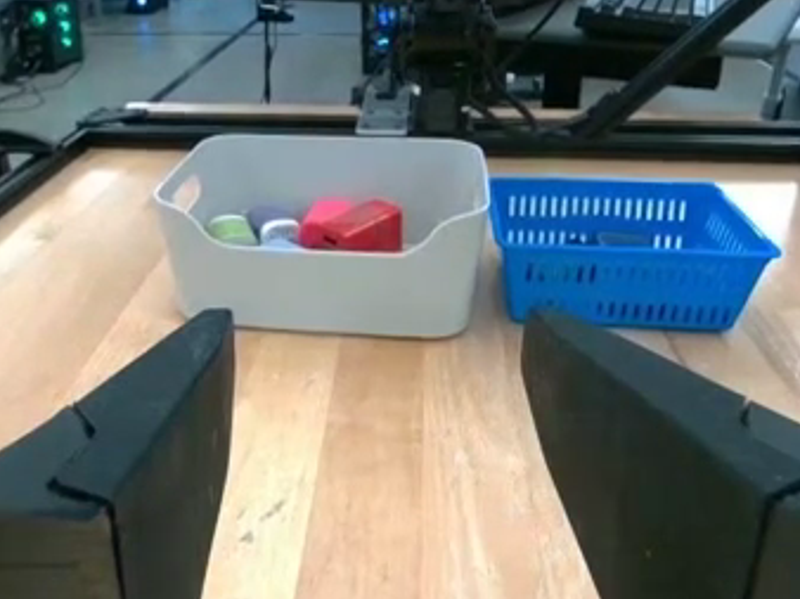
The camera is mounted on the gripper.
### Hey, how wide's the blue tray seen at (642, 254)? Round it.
14 cm

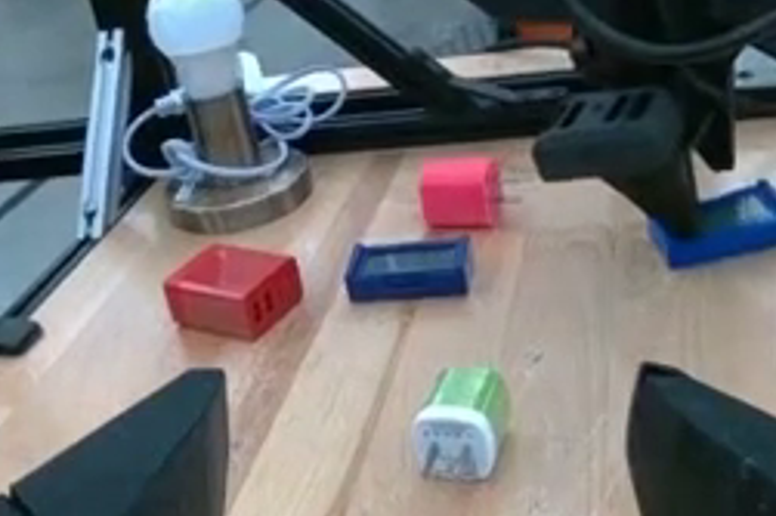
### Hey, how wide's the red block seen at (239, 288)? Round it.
7 cm

